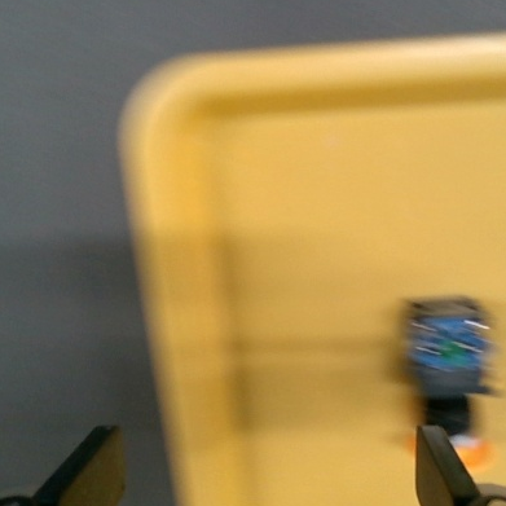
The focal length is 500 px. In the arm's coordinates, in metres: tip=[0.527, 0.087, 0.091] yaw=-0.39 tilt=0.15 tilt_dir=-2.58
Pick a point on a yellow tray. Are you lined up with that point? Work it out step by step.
Yellow tray: at (316, 187)
Where the gripper would land: (285, 339)
Offset right in the image ~ 0.016 m
Offset up in the image ~ 0.077 m
Image right, in the arm's axes = (cos(yaw), sin(yaw)) = (cos(-0.39), sin(-0.39)) = (0.925, -0.380)
Image up, in the arm's axes = (-sin(yaw), cos(yaw)) = (0.380, 0.925)
Move = offset right * image right + offset up * image up = 0.016 * (0.925, -0.380) + 0.077 * (0.380, 0.925) = (0.044, 0.065) m
Goal = tip + move = (0.527, 0.087) + (0.044, 0.065) = (0.571, 0.152) m
Distance to move = sqrt(0.044**2 + 0.065**2) = 0.078 m
Lined up (within 0.02 m)? 0.078 >= 0.02, so no
